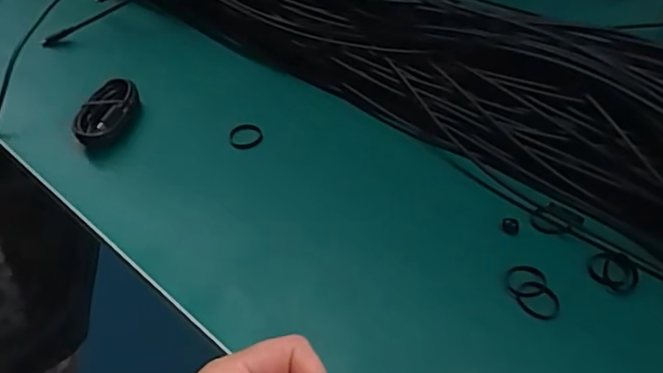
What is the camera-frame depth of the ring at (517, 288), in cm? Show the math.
Edges: (505, 281), (546, 281)
Physical span parallel to the image plane ≈ 2.7 cm
Span in the image = 546 - 505 = 41 px
Focal length ≈ 580 px
Distance = focal length * physical span / span in the image = 580 * 2.7 / 41 = 38.2 cm
